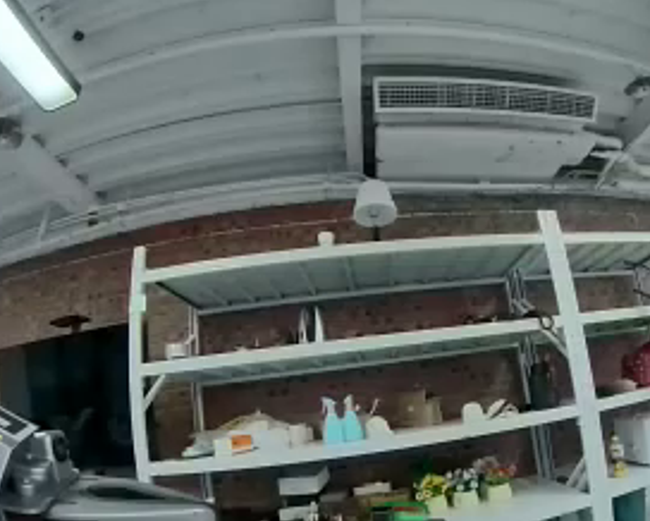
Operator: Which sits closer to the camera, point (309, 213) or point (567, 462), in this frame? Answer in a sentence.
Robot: It looks like point (567, 462) is nearer.
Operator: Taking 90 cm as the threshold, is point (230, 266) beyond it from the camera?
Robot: yes
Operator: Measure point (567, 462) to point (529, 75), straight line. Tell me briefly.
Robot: Looks like 241 cm.
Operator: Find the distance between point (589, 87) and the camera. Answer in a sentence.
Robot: The camera is 185 cm from point (589, 87).
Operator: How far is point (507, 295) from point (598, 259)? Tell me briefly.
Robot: Roughly 63 cm in a straight line.
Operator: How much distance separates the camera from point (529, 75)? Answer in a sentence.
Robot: The camera is 187 cm from point (529, 75).
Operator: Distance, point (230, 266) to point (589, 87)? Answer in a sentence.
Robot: It comes to 229 cm.
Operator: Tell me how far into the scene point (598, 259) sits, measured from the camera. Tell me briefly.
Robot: Approximately 180 cm.
